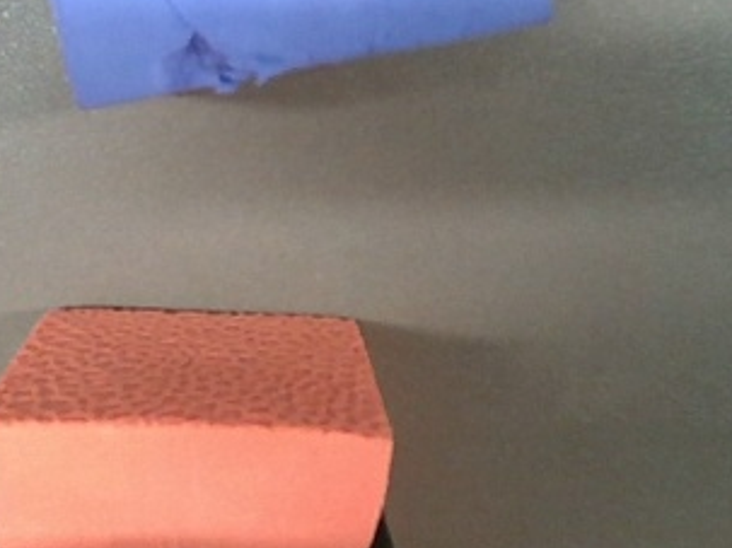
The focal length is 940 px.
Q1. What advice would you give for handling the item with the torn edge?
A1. Grip it gently and away from the torn edge, so that the damage does not spread.

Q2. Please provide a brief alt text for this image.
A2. Orange-red block and damaged blue object on grey surface

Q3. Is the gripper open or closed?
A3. This cannot be determined, because the gripper's fingers are not clearly visible in the photo.

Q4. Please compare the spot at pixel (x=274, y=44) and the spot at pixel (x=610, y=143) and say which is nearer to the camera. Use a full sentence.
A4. Of the two, the spot at pixel (x=274, y=44) and the spot at pixel (x=610, y=143), the one nearest the camera is the spot at pixel (x=274, y=44).

